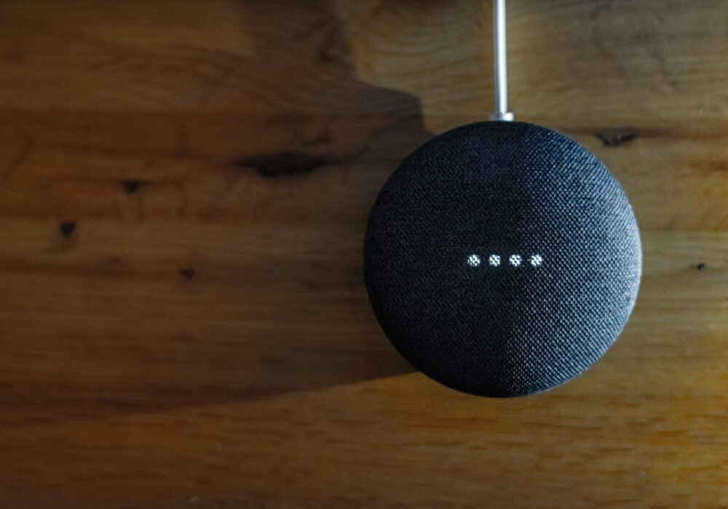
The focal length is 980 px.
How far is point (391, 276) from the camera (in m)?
0.360
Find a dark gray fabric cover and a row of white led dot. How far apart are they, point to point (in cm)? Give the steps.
Dark gray fabric cover: at (501, 222), depth ≈ 34.4 cm
Row of white led dot: at (511, 259), depth ≈ 34.2 cm
Gap across the image ≈ 1.3 cm
Depth gap = 34.4 - 34.2 = 0.2 cm
Total distance = √(gap across the image² + depth gap²) = √(1.3² + 0.2²) = 1.3 cm
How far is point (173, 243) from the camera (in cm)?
42.7
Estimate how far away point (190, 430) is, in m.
0.427
